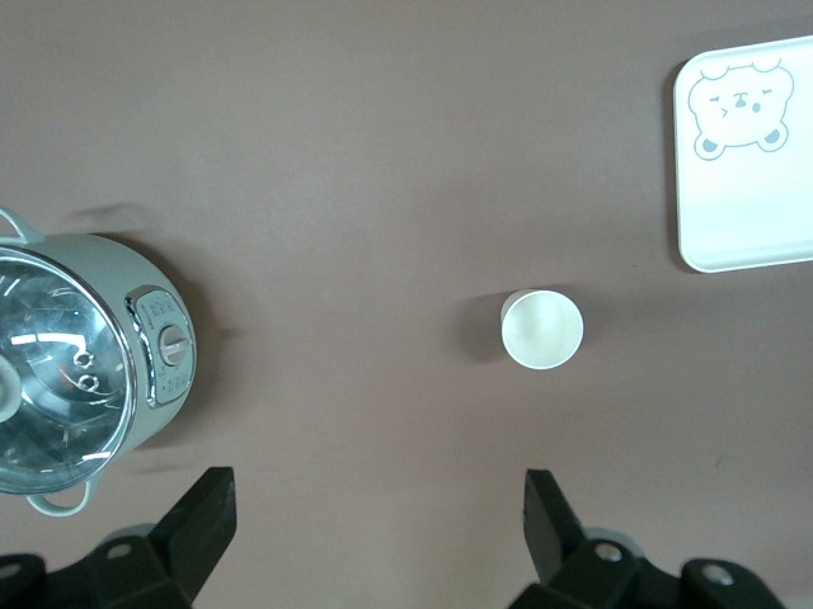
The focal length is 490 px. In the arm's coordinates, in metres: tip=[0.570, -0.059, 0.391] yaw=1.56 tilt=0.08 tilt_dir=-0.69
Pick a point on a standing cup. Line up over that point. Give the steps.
Standing cup: pixel (543, 327)
Where the gripper would land: (420, 311)
Offset right in the image ≈ 0.127 m
Offset up in the image ≈ -0.012 m
Image right, in the arm's axes = (cos(yaw), sin(yaw)) = (cos(1.56), sin(1.56)) = (0.011, 1.000)
Image up, in the arm's axes = (-sin(yaw), cos(yaw)) = (-1.000, 0.011)
Move = offset right · image right + offset up · image up = 0.127 · (0.011, 1.000) + (-0.012) · (-1.000, 0.011) = (0.013, 0.127) m
New position = tip + move = (0.570, -0.059) + (0.013, 0.127) = (0.583, 0.068) m
Length of the move = √(0.013² + 0.127²) = 0.128 m
Lined up before the move (within 0.02 m)? 0.128 ≥ 0.02, so no
